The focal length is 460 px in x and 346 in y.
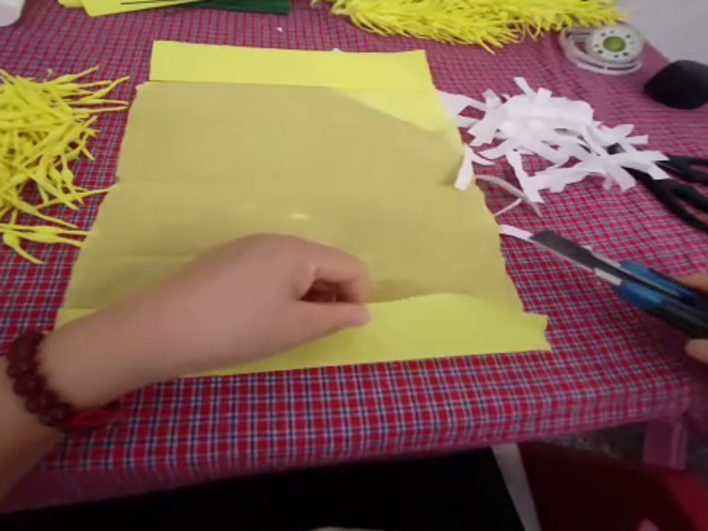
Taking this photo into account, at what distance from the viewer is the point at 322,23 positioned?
0.410 meters

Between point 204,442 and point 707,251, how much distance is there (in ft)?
1.174

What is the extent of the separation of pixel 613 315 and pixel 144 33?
1.564 ft

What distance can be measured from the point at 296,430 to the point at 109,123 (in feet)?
0.950

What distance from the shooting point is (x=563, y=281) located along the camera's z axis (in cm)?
31.1

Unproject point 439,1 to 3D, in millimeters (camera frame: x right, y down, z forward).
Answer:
(87, -348, 397)

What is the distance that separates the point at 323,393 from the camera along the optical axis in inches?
10.12

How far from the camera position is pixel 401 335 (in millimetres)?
261

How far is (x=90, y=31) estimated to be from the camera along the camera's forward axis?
0.358 metres

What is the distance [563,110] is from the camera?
1.153 feet

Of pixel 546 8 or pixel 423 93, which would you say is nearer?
pixel 423 93

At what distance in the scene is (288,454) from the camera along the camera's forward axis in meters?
0.249

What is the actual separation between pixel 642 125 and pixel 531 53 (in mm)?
151

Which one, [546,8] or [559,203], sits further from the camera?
[546,8]

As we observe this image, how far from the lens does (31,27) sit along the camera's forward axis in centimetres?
34.8

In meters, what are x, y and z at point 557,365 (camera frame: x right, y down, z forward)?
(0.112, 0.068, 0.284)

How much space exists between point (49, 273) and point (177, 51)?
266 mm

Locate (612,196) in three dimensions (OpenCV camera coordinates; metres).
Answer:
(0.198, -0.071, 0.352)

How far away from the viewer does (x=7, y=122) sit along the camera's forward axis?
0.270m

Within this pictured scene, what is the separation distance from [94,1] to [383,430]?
510mm
